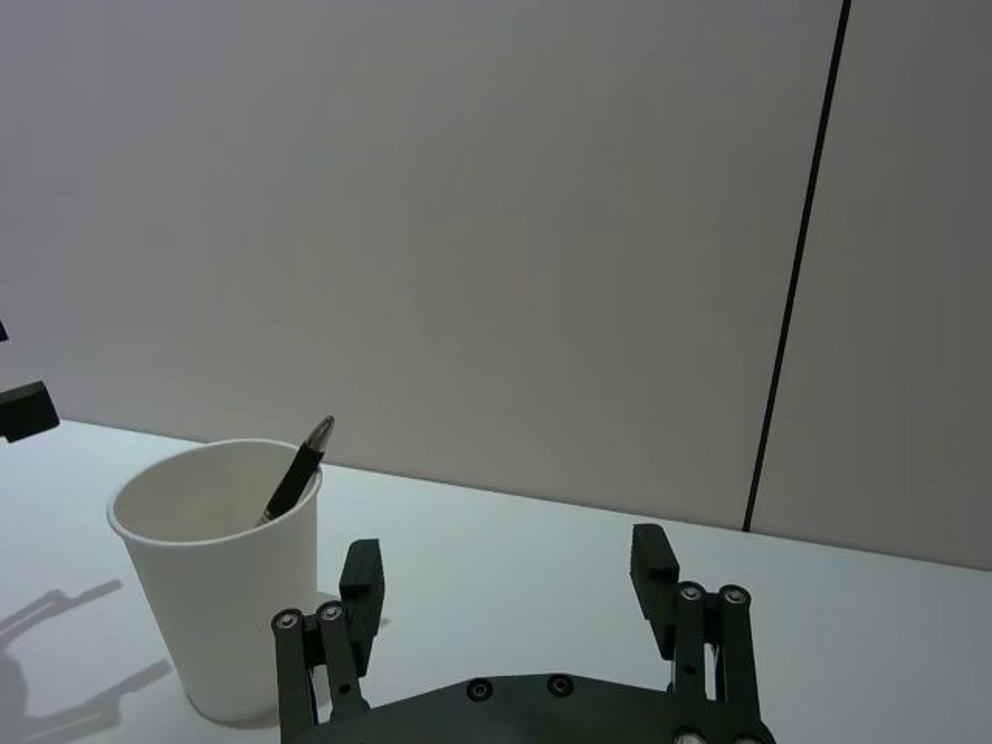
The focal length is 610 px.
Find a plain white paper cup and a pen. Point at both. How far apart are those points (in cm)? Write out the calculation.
Plain white paper cup: at (214, 572), depth ≈ 23.6 cm
Pen: at (307, 458), depth ≈ 27.4 cm
Gap across the image ≈ 4.7 cm
Depth gap = 27.4 - 23.6 = 3.8 cm
Straight-line distance = √(gap across the image² + depth gap²) = √(4.7² + 3.8²) = 6.0 cm
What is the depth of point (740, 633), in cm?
13.2
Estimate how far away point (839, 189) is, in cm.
32.8
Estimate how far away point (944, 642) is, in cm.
34.2
